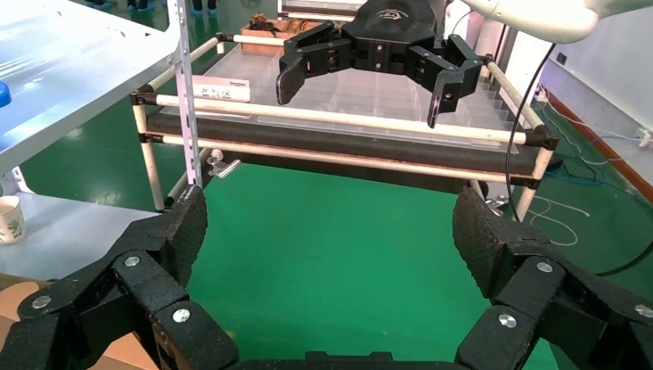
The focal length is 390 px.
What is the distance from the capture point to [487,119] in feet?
3.655

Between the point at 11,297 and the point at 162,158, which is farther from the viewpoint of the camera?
the point at 162,158

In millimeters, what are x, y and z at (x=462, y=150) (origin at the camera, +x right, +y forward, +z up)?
(340, 983, 87)

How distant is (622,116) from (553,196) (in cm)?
82.0

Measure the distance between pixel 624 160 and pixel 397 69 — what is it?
2753 millimetres

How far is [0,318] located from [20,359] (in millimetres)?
439

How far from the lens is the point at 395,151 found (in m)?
0.984

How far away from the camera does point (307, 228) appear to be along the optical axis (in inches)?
26.65

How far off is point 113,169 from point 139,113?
4.113ft

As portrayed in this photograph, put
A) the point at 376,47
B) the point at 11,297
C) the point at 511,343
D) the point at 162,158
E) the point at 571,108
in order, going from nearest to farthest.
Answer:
the point at 511,343 < the point at 376,47 < the point at 11,297 < the point at 162,158 < the point at 571,108

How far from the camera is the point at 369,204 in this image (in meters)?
0.743

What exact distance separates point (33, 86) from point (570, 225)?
2.264 m

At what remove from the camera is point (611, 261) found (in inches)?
71.94

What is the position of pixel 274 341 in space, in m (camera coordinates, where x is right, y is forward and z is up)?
(-0.067, 0.498, -0.202)

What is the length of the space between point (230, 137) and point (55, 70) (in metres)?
0.557

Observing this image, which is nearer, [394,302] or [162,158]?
[394,302]

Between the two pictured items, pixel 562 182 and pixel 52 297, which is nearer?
pixel 52 297

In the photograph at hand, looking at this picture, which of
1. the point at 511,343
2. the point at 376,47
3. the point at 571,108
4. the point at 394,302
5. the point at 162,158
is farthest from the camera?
the point at 571,108

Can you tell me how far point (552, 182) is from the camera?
7.649 ft

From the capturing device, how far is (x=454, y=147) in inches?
38.97

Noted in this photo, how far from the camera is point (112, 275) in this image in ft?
0.353

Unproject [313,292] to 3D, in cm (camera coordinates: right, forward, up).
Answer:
(-2.0, 56.9, -15.7)

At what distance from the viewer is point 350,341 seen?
50.9 centimetres
